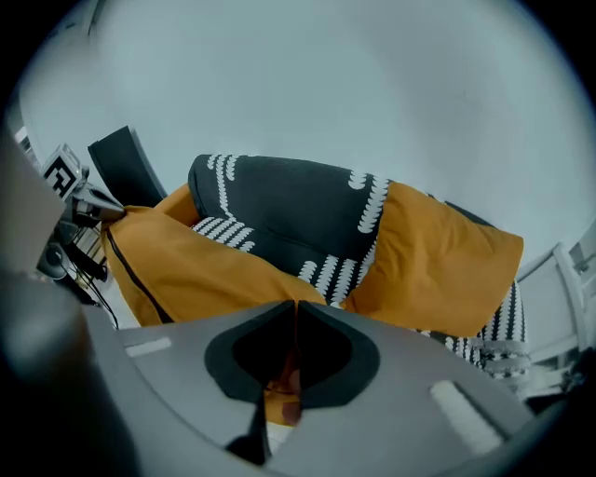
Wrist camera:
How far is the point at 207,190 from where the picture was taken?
About 59.1 centimetres
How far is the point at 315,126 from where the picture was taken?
About 34.6 centimetres
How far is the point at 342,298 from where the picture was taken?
About 40.9 centimetres
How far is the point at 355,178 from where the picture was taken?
About 36.2 centimetres
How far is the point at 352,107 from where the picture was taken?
About 27.4 centimetres
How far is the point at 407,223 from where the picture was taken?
About 22.5 centimetres
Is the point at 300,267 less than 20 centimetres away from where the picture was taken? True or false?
False
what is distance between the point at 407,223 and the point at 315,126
About 35.1 centimetres
